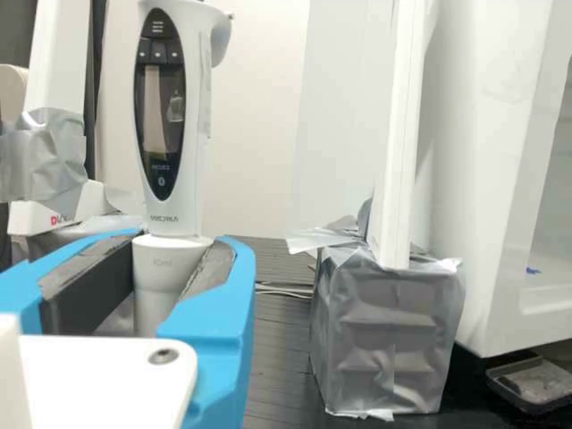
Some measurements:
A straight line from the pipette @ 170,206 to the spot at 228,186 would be 1053 millimeters long.
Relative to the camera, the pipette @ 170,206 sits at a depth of 124 millimeters.
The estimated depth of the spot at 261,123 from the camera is 1123 millimeters.
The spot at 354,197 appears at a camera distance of 431 millimeters.
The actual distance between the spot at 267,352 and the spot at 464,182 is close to 238 millimeters.
